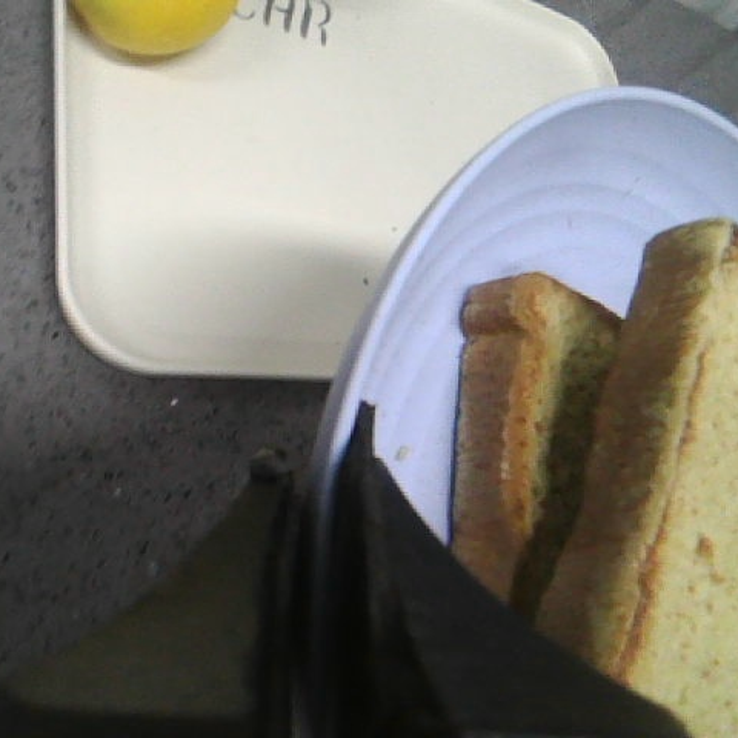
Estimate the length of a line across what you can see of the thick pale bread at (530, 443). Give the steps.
Actual span ≈ 3.0 cm
Edge pixels: (456, 427), (585, 456)
Apparent span = √((585 - 456)² + (456 - 427)²) = 132 px
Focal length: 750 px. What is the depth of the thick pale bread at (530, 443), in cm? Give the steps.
Depth = focal length × actual span / apparent span = 750 × 3.0 / 132 = 17.0 cm
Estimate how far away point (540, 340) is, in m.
0.177
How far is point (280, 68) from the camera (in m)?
0.369
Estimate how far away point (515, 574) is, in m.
0.161
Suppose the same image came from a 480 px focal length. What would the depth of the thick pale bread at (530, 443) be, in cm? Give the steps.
Depth = focal length × actual span / apparent span = 480 × 3.0 / 132 = 10.9 cm
